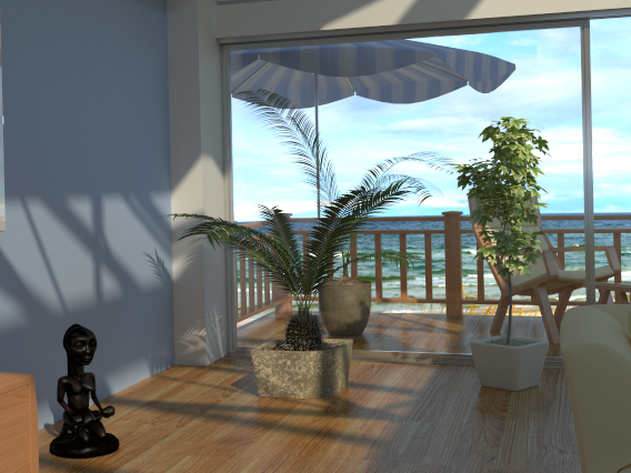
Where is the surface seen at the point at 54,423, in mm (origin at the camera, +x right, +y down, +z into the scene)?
(-1200, 863, 4501)

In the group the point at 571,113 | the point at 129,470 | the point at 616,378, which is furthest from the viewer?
the point at 571,113

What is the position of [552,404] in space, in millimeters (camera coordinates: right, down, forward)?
(1120, 796, 4856)

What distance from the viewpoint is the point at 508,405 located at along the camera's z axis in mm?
4834

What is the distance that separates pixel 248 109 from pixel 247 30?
0.50 meters

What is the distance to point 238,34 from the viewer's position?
604cm

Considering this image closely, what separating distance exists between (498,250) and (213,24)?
2.26 m

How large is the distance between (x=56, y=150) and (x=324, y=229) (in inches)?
53.4

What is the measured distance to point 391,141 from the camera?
19.6ft

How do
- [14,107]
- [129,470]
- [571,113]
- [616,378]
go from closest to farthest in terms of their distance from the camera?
[616,378]
[129,470]
[14,107]
[571,113]

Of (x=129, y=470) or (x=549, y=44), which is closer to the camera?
(x=129, y=470)

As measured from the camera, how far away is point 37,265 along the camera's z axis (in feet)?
14.3

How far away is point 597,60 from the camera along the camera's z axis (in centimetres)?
1190

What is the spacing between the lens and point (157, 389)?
17.2ft

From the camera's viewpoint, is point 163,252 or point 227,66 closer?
point 163,252

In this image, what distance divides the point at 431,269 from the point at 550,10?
1.63 metres

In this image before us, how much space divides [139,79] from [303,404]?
2.02 m

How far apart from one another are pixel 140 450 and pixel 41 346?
728mm

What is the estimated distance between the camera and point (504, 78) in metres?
5.80

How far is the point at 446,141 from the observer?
590 centimetres

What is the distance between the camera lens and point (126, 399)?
16.4ft

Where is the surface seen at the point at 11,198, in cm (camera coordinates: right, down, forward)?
(-131, -16, 414)
